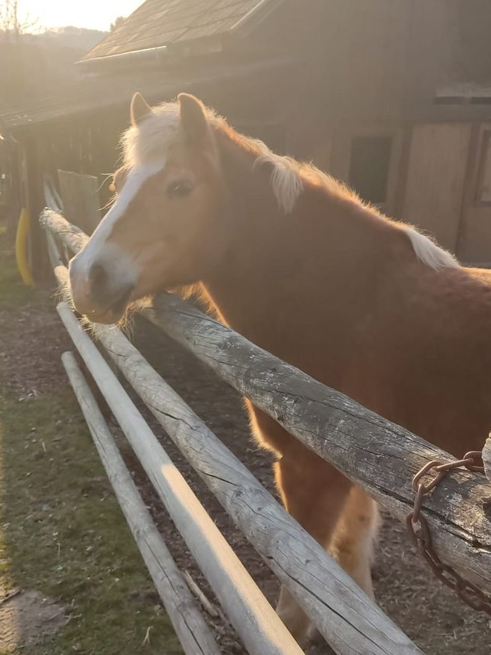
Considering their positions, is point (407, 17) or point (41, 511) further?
point (407, 17)

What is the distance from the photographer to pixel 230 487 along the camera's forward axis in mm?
2037

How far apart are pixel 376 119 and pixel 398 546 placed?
6.03 meters

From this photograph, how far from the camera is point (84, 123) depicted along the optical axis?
8.88m

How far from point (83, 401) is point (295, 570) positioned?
3759 mm

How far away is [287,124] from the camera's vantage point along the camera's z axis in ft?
25.9

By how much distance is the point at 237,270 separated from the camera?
2889mm

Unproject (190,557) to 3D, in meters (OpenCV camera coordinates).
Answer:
(-0.34, 1.39, 3.71)

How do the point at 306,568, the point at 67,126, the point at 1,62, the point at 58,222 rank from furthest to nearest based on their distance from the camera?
the point at 1,62 → the point at 67,126 → the point at 58,222 → the point at 306,568

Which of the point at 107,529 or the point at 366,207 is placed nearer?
the point at 366,207

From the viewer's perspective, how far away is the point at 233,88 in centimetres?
754

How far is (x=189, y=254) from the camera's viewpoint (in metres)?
2.77

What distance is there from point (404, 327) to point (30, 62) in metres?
27.3

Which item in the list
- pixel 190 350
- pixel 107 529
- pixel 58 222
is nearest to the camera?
pixel 190 350

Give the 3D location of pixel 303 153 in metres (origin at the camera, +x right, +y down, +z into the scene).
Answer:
(0.74, -2.25, 7.94)

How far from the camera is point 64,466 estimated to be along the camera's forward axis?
4.74 metres

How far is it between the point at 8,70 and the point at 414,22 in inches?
764

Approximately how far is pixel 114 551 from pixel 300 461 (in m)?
1.62

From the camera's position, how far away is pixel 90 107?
7036 millimetres

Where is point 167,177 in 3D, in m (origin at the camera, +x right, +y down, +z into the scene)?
(-0.34, -0.65, 2.64)

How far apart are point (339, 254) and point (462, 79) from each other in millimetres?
8290

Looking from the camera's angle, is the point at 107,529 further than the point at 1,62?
No

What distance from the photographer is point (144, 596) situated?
3394 mm
